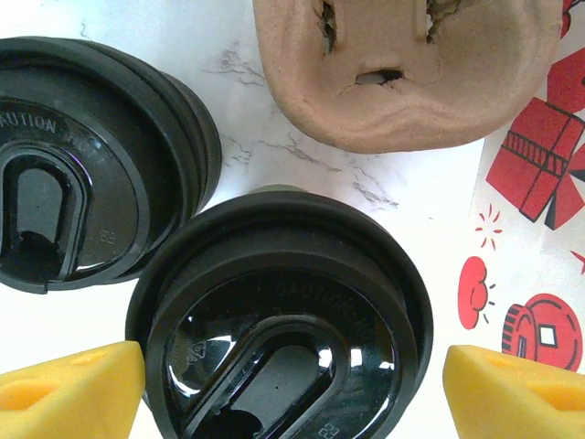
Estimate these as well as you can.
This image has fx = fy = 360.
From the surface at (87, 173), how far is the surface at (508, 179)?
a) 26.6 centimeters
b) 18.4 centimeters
b
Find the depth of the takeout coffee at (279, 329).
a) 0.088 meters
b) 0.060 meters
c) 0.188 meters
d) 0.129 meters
a
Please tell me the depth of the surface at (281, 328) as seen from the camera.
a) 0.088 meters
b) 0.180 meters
a
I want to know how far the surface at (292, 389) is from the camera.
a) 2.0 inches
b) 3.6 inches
b
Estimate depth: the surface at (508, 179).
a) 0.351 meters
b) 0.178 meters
b
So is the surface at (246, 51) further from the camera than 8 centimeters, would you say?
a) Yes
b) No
a
